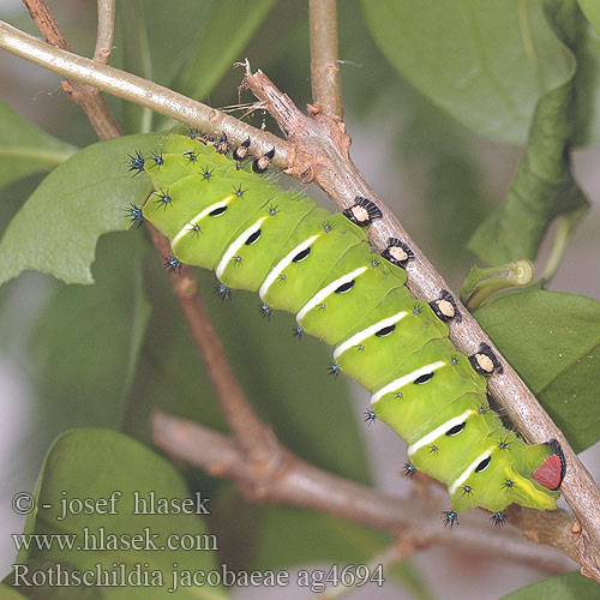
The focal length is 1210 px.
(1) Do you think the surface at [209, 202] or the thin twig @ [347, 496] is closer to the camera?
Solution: the surface at [209, 202]
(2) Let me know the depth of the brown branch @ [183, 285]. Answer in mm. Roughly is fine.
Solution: 160 millimetres
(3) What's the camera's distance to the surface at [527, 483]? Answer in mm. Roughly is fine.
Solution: 136 millimetres
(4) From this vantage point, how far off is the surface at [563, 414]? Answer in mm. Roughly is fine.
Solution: 140 millimetres
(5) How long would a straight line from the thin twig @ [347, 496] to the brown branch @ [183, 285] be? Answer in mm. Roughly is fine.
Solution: 45 millimetres
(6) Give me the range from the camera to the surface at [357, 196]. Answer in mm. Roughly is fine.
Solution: 137 millimetres
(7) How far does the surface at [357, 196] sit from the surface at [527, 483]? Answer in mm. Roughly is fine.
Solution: 37 millimetres
